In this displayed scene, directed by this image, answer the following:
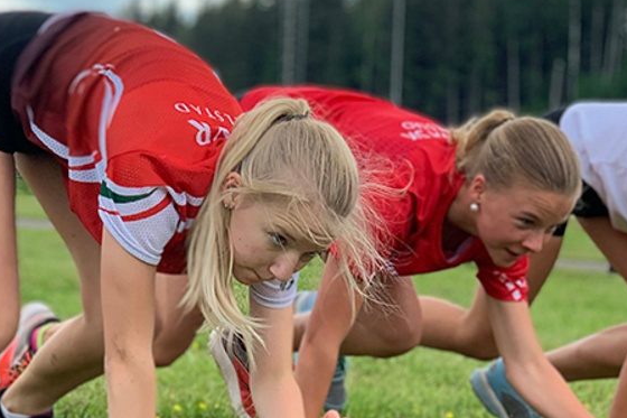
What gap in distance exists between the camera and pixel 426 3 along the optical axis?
71315mm

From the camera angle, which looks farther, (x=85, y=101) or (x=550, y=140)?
(x=550, y=140)

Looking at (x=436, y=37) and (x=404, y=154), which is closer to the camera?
(x=404, y=154)

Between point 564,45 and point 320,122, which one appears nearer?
point 320,122

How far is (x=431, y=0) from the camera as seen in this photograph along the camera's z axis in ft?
235

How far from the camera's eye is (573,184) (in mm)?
3702

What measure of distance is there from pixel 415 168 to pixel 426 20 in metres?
68.7

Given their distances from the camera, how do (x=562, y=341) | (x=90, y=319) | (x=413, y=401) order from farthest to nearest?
(x=562, y=341) > (x=413, y=401) > (x=90, y=319)

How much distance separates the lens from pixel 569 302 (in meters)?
10.9

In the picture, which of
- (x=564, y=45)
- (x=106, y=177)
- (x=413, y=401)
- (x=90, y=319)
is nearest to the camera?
(x=106, y=177)

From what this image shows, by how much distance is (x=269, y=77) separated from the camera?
73.4m

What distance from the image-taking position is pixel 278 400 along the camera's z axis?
10.5 ft

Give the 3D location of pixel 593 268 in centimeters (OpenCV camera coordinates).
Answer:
(416, 89, 1623)

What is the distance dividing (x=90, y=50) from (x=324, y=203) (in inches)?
35.0

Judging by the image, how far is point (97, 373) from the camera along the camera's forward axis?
3683mm

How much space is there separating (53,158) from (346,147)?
1121 millimetres

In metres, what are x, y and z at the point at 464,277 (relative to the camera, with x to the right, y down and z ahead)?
(1.85, 0.85, 13.33)

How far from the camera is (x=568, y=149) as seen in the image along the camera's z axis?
148 inches

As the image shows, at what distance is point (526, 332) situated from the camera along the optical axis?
13.0 feet

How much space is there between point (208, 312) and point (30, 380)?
1.13m

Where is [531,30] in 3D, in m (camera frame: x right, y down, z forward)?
(14.19, -11.65, 71.06)

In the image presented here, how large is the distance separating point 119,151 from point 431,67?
69.4 meters

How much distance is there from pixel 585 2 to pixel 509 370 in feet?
227
